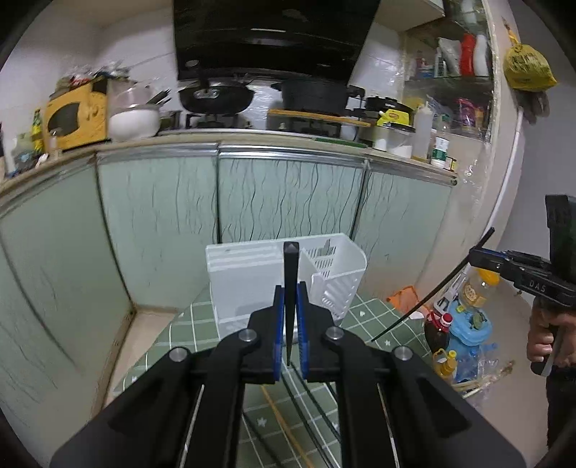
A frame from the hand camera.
camera depth of the black chopstick at <290, 288>: 4.3 inches
camera depth of the spot at pixel <340, 284>: 13.3 inches
camera depth of the spot at pixel <212, 277>: 10.8 inches
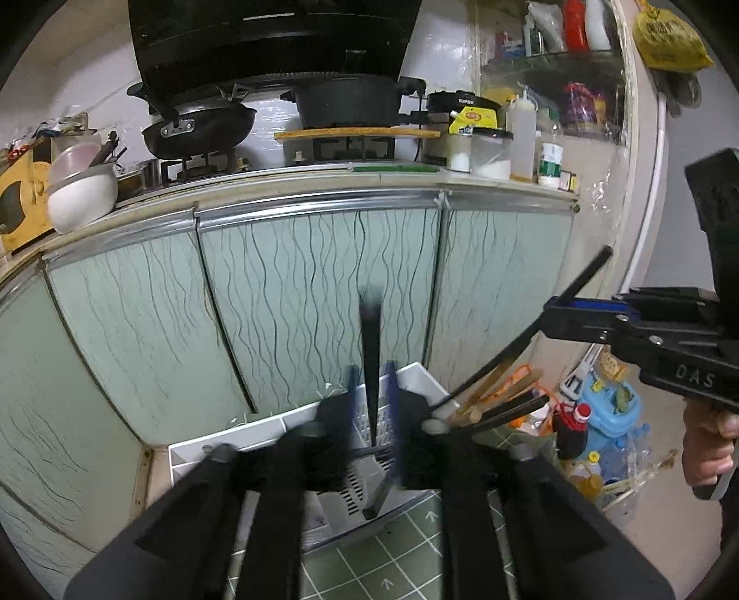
camera depth of the white utensil rack at <259, 427>: 7.8 inches
camera depth of the spot at pixel <184, 178>: 21.5 inches
camera depth of the spot at pixel <570, 309>: 4.8 inches
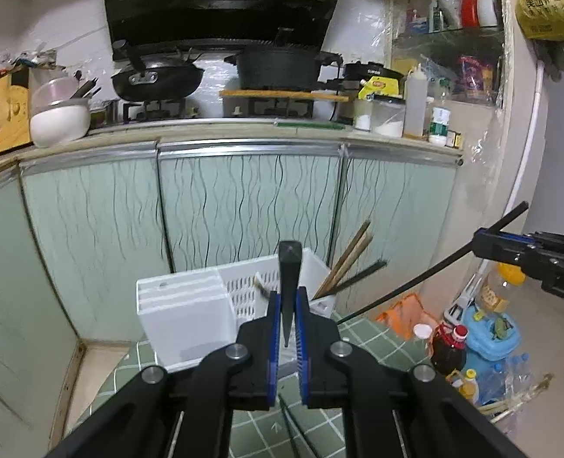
camera depth of the white utensil holder at <197, 311>: 10.8 inches
camera depth of the green-tiled worktop at <267, 438>: 11.1 inches
camera depth of the spot at pixel <267, 428>: 11.7 inches
